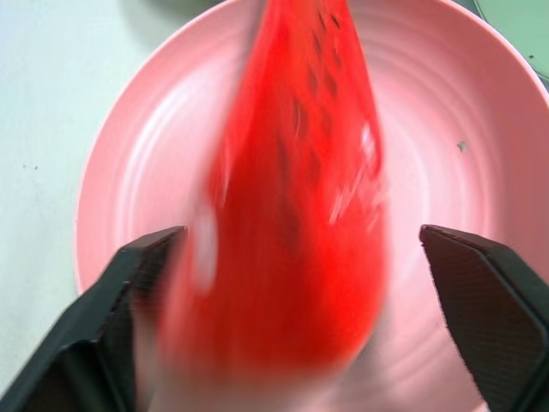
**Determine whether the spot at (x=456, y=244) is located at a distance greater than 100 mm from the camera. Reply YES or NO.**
NO

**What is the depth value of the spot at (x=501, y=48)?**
The depth is 113 mm.

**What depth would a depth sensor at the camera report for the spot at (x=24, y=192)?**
Around 206 mm.

